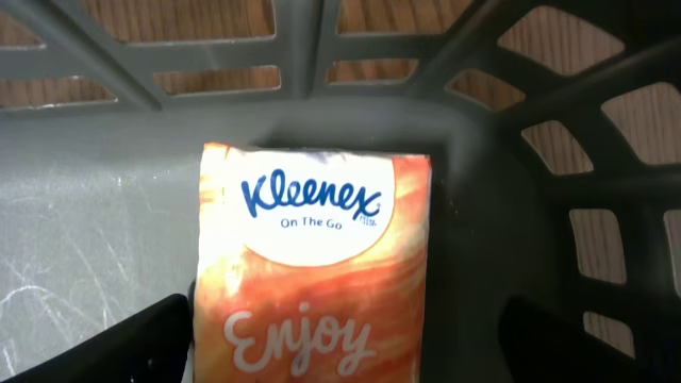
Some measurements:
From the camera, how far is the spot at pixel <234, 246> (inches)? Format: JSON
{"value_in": 2.8}
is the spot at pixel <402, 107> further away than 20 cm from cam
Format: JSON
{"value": false}
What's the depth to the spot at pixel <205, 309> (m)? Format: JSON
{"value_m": 0.070}
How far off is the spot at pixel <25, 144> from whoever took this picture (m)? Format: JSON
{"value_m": 0.087}
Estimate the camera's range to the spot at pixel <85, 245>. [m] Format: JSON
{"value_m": 0.092}
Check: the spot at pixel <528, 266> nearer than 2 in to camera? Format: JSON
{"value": false}
